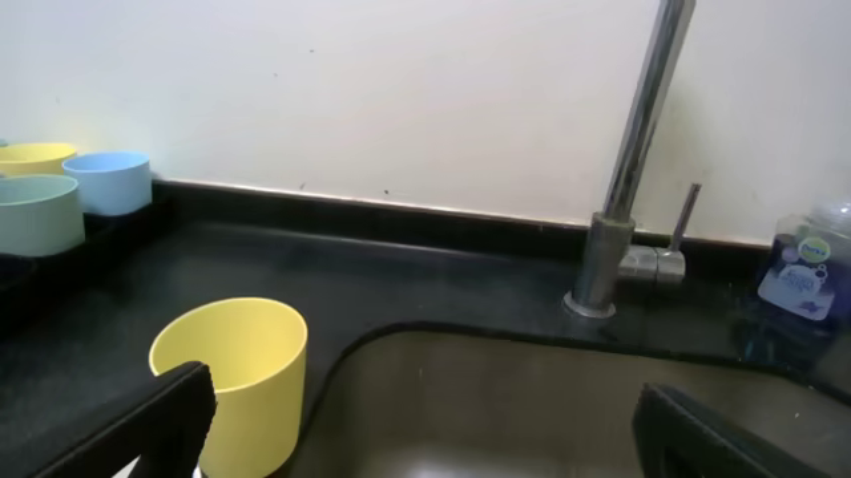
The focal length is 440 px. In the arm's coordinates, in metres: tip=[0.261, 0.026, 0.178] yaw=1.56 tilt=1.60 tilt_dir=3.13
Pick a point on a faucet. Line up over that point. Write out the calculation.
Faucet: pixel (638, 173)
Where the gripper would land: below the picture
Offset right in the picture ≈ 0.183 m
Offset up in the picture ≈ 0.292 m
Picture right, in the arm's axes = (cos(yaw), sin(yaw)) = (cos(1.56), sin(1.56)) = (0.011, 1.000)
Picture up, in the arm's axes = (-sin(yaw), cos(yaw)) = (-1.000, 0.011)
Move = offset right × picture right + offset up × picture up = 0.183 × (0.011, 1.000) + 0.292 × (-1.000, 0.011) = (-0.290, 0.186) m
New position = tip + move = (0.261, 0.026) + (-0.290, 0.186) = (-0.029, 0.212) m
Distance to move = √((-0.290)² + 0.186²) = 0.345 m
Lined up to begin with (within 0.02 m)? 0.345 ≥ 0.02, so no
